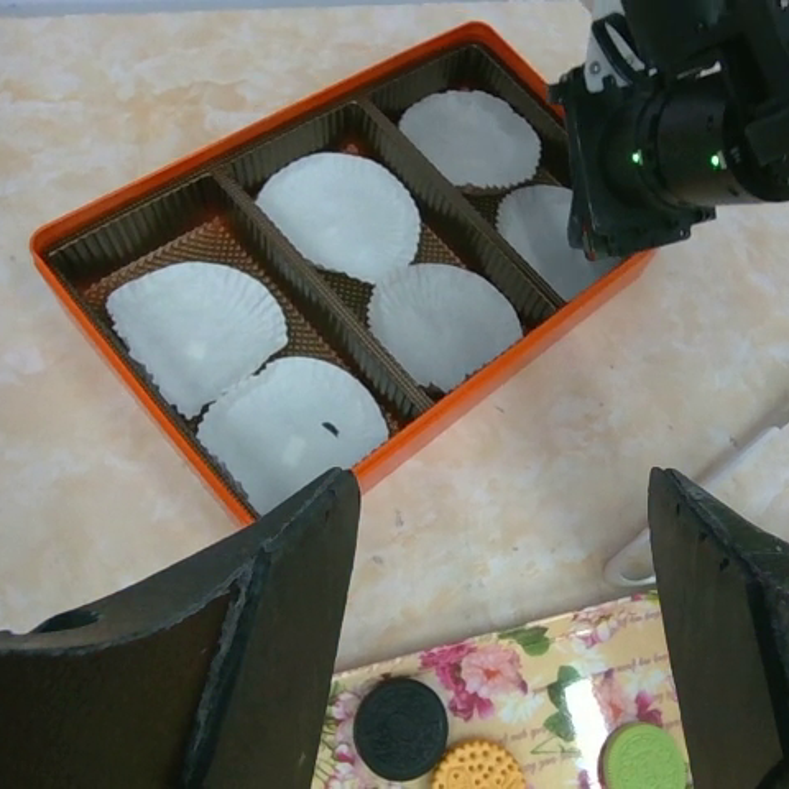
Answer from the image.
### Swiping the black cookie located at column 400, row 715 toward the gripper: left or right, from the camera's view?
Right

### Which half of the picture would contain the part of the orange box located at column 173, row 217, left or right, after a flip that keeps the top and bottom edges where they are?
Right

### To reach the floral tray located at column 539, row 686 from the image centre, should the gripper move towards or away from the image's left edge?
Away from

